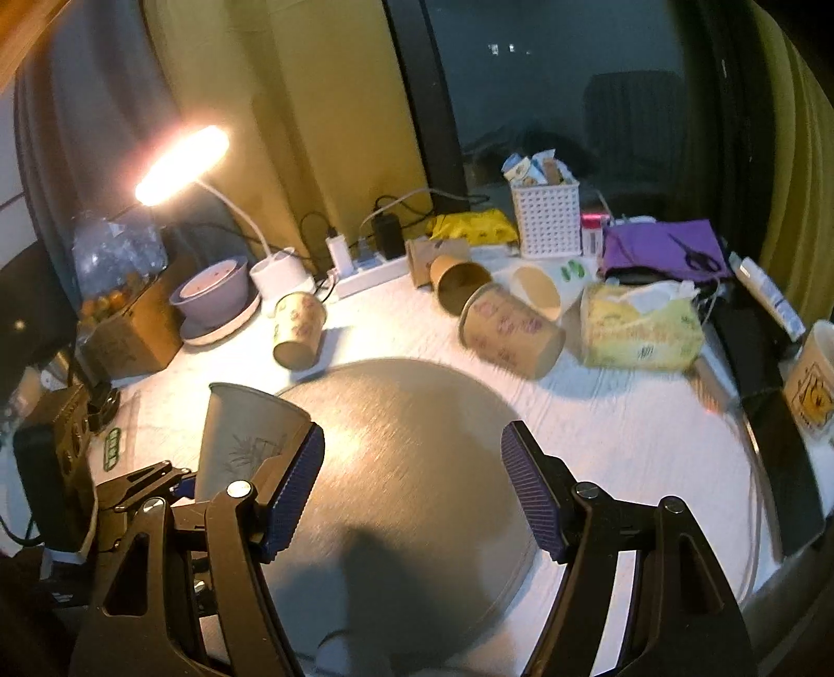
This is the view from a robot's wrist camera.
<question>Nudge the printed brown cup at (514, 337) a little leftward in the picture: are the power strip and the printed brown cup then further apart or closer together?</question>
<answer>closer together</answer>
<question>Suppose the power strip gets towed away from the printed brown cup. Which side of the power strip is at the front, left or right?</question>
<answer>left</answer>
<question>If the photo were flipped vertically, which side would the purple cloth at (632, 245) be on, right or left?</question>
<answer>right</answer>
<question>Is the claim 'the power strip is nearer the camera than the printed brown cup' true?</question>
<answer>no</answer>
